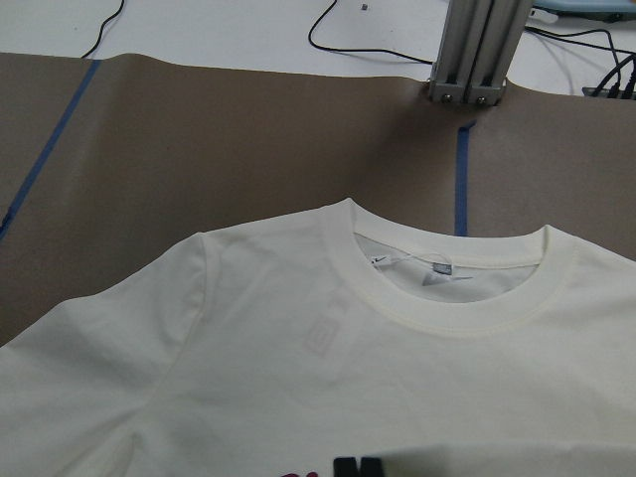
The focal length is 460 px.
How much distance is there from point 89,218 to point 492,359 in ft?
1.163

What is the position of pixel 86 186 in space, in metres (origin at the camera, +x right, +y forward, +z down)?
(-0.216, 0.427, -0.047)

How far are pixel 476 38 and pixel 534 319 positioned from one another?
234 millimetres

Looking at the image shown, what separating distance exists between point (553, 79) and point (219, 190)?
471 mm

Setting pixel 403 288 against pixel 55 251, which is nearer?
pixel 403 288

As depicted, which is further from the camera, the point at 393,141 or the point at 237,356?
the point at 393,141

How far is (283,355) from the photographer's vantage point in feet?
1.115

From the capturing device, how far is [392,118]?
0.450 meters

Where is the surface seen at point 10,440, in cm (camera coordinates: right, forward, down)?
(-21.7, 32.0, 14.3)

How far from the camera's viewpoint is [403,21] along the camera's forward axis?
2.243 feet

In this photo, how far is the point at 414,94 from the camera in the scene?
463 millimetres

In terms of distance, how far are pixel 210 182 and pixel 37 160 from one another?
0.177 metres

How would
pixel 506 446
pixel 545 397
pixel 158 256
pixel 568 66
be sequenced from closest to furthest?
pixel 506 446
pixel 545 397
pixel 158 256
pixel 568 66

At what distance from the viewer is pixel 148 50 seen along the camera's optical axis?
677 mm

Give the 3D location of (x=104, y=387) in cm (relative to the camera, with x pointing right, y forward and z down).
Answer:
(-15.7, 33.6, 11.0)

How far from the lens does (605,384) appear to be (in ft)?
1.048

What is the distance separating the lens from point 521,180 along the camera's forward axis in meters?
0.408

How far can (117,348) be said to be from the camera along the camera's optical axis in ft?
1.146

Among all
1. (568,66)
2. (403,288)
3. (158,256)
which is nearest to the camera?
(403,288)

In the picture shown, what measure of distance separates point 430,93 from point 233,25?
1.275 ft

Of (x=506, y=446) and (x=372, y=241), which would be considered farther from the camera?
(x=372, y=241)

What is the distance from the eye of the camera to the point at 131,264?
0.385m

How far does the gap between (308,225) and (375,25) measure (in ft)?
1.405
